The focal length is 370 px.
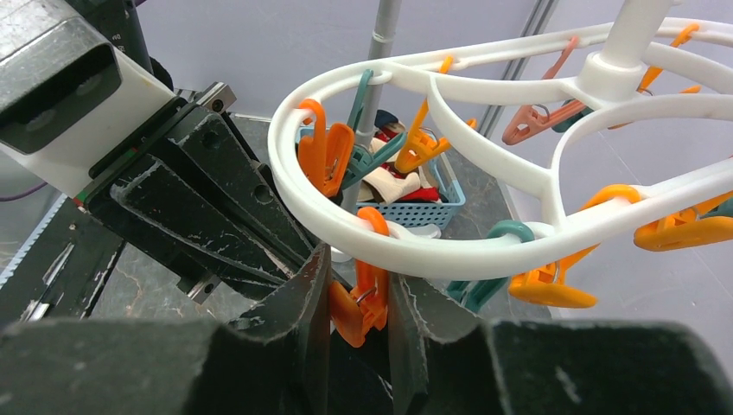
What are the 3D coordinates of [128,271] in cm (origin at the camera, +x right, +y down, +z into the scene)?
(-35.3, 9.3, 55.5)

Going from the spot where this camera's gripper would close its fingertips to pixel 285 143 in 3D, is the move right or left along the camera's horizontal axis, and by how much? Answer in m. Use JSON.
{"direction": "left", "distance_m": 0.027}

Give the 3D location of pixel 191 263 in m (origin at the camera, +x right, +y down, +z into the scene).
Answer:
(-0.091, 0.029, 0.197)

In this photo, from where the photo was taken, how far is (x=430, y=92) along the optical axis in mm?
165

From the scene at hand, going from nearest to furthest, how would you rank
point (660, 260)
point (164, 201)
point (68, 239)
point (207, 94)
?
1. point (164, 201)
2. point (207, 94)
3. point (660, 260)
4. point (68, 239)

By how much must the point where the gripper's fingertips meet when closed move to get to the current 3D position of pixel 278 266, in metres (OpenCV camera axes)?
(-0.038, 0.010, 0.023)

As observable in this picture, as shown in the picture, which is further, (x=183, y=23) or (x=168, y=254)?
(x=183, y=23)

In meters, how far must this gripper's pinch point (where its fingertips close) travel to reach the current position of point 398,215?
0.510

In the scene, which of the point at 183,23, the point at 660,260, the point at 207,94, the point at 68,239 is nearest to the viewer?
the point at 207,94

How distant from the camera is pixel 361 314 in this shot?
133 mm

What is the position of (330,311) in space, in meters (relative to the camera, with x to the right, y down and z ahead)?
(-0.011, 0.035, 0.126)

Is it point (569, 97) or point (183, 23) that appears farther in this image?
point (183, 23)

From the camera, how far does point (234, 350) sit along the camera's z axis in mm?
43

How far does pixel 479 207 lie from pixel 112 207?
72.6 centimetres

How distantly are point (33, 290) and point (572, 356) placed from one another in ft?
2.219

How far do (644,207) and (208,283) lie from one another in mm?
199

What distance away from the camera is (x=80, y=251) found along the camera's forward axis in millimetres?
559

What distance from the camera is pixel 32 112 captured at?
0.110 metres

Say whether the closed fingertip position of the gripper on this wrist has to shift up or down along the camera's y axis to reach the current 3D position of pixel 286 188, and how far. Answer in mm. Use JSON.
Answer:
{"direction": "up", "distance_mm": 23}

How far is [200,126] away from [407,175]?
511mm

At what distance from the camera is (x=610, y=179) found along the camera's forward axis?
1.903ft

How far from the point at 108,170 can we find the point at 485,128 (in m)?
0.949

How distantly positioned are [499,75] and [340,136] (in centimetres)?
82.3

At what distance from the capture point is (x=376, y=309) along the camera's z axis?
131 mm

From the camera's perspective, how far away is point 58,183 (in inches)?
5.62

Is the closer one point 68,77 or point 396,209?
point 68,77

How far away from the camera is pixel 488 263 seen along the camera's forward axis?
3.93 inches
